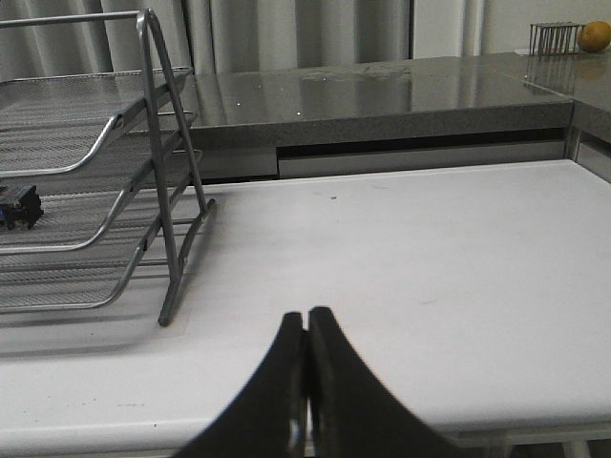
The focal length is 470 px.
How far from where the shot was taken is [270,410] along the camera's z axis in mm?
72

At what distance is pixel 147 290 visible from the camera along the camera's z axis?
500 millimetres

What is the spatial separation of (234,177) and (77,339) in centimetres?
39.9

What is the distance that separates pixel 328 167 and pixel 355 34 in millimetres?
669

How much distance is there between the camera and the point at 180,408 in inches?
13.88

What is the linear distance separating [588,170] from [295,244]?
0.490 meters

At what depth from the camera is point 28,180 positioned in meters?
0.367

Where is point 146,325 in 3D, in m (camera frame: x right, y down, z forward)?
(-0.147, 0.102, 0.445)

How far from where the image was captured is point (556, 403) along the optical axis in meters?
0.335

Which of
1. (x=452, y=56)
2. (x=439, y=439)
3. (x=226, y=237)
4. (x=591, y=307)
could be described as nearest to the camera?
(x=439, y=439)

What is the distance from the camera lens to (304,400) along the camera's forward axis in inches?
3.24

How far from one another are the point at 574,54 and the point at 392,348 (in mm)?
1123

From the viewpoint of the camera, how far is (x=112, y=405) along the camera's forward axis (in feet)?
1.179

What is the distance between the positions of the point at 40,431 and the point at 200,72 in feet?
3.712

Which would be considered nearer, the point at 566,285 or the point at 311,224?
the point at 566,285

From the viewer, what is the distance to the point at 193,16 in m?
1.255

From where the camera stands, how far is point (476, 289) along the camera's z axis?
1.516 feet

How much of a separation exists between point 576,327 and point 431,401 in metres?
0.157

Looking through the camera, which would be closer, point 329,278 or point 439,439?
point 439,439

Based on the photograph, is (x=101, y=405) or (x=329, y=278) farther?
(x=329, y=278)

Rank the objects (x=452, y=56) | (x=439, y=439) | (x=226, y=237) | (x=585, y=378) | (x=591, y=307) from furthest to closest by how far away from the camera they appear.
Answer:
(x=452, y=56) > (x=226, y=237) > (x=591, y=307) > (x=585, y=378) > (x=439, y=439)

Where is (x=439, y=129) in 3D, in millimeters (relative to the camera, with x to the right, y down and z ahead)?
(215, -139, 739)

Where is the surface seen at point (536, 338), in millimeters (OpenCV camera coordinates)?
(194, 100, 395)
